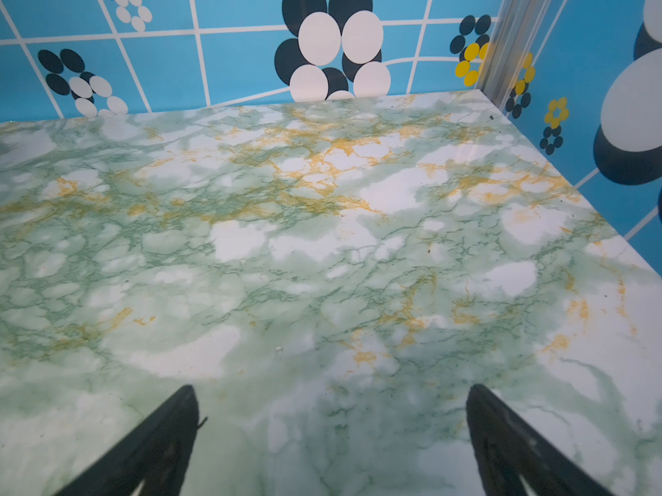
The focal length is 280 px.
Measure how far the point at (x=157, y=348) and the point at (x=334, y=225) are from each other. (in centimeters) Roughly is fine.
15 centimeters

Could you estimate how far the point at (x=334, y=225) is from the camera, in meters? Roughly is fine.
0.23 meters

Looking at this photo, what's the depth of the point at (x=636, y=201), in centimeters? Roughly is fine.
26 centimeters

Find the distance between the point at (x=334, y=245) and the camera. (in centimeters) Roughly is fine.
22 centimeters

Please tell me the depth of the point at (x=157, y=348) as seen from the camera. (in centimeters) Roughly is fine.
17 centimeters

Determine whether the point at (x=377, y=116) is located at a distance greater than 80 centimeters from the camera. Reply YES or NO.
NO

